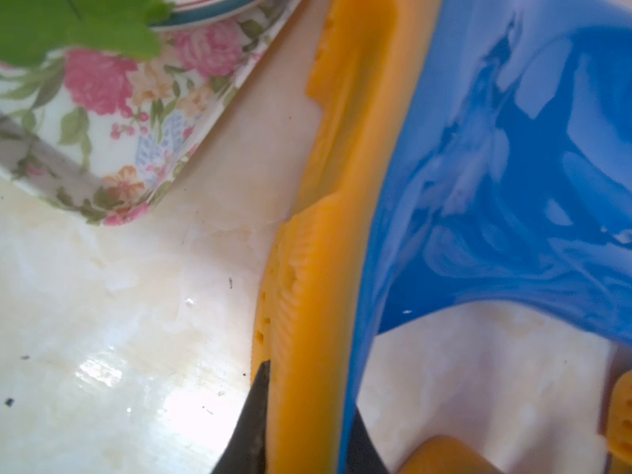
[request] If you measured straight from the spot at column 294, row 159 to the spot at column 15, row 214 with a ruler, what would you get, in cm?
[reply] The distance is about 11.7cm.
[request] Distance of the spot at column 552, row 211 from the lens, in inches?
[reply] Looks like 6.6in.
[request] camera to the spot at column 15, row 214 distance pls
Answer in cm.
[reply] Depth: 9.5cm.
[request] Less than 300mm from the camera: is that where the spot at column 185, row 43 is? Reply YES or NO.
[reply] YES
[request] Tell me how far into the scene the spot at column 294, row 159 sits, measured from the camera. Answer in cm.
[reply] Maybe 12.6cm.
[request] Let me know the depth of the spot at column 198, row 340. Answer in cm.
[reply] Its depth is about 12.1cm.
